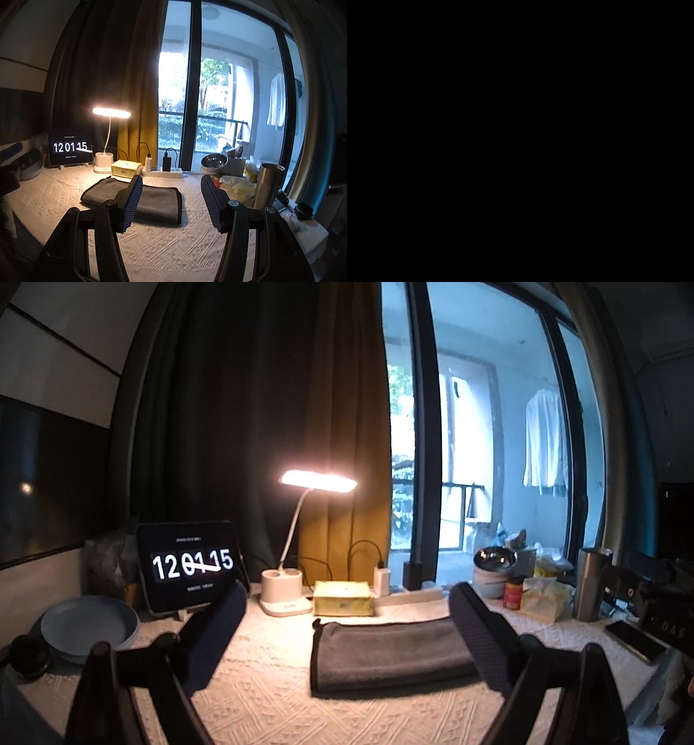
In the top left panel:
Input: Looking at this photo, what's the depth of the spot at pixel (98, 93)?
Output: approximately 22.6 in
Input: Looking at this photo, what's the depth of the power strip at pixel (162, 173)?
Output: approximately 23.4 in
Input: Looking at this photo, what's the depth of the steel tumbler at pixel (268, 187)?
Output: approximately 11.8 in
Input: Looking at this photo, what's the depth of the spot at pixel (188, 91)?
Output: approximately 28.2 in
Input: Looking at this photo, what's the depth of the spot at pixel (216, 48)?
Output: approximately 57.0 in
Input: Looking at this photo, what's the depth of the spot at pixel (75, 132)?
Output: approximately 22.3 in
